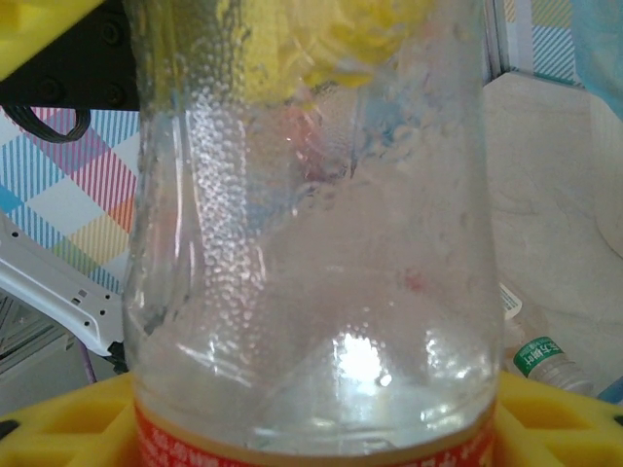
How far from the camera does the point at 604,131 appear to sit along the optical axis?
0.325 meters

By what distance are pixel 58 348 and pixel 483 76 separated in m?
1.023

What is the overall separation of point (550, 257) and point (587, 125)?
258 mm

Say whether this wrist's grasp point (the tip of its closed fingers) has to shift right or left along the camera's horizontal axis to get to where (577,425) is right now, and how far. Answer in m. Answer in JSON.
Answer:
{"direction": "right", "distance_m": 0.043}

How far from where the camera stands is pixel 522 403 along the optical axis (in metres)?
0.069

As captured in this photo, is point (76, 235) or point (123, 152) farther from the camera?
point (76, 235)

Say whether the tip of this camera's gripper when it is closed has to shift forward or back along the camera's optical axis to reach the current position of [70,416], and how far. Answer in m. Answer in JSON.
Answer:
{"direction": "back", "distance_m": 0.026}

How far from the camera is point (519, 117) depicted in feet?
2.090

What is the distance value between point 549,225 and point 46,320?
96.4 centimetres

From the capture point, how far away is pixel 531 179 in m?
0.535

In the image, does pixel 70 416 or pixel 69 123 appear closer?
pixel 70 416

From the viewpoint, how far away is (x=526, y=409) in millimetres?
70

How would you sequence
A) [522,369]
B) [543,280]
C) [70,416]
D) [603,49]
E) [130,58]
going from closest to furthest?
1. [70,416]
2. [130,58]
3. [603,49]
4. [522,369]
5. [543,280]

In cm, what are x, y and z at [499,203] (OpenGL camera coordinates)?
(26.8, 4.3, -52.8)

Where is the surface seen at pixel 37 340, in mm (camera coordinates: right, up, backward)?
(-564, -220, -793)

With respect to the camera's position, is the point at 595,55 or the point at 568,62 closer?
the point at 595,55

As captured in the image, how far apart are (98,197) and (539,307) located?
2.259ft

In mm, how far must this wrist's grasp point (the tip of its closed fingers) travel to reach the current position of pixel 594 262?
451

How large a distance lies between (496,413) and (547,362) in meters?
0.323

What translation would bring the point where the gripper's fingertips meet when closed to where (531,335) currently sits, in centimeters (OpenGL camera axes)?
(20.4, -5.7, -25.4)

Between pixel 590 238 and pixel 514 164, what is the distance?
0.559ft

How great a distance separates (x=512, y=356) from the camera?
35.2 centimetres

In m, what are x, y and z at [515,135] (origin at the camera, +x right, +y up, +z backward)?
(0.335, 0.159, -0.609)

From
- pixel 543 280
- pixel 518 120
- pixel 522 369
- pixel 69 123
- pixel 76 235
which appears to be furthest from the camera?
pixel 76 235

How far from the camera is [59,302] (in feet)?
1.295

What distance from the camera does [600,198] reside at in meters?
0.390

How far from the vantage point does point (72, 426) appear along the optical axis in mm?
67
